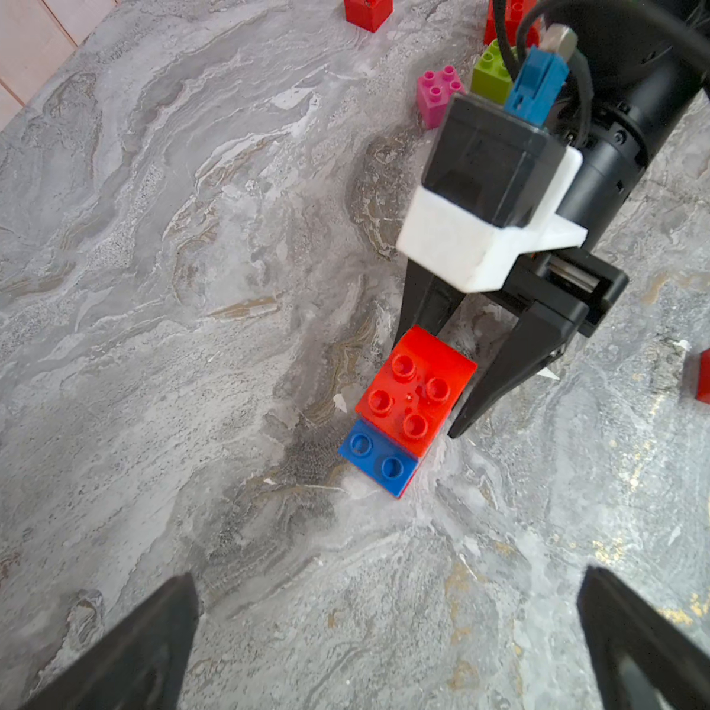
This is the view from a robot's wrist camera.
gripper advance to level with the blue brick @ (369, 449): 3.1 inches
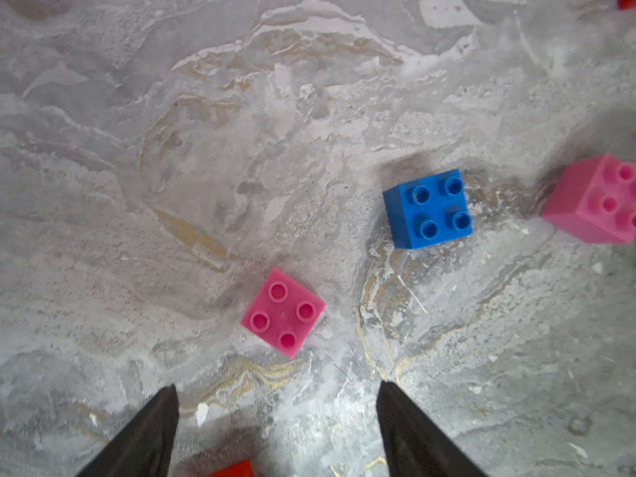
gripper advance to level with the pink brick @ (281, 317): 1.6 inches
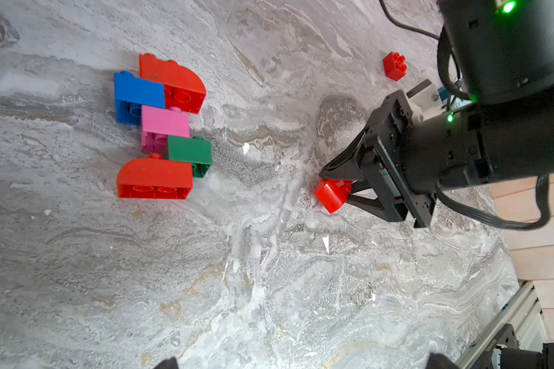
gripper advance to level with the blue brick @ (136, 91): 5.6 inches
